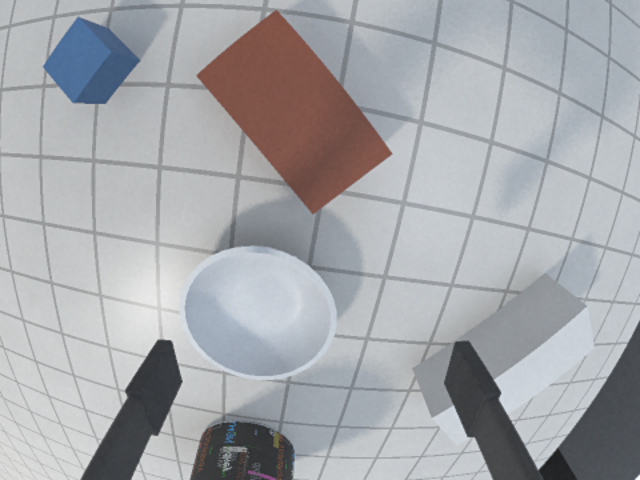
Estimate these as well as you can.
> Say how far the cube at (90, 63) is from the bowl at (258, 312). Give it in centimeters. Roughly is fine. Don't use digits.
Fifteen centimetres.
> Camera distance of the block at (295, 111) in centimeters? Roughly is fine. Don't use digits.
Thirteen centimetres.
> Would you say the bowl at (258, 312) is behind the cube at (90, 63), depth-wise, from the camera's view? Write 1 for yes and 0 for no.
1
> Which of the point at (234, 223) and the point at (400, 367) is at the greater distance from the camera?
The point at (400, 367).
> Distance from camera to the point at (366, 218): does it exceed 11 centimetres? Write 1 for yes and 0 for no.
1
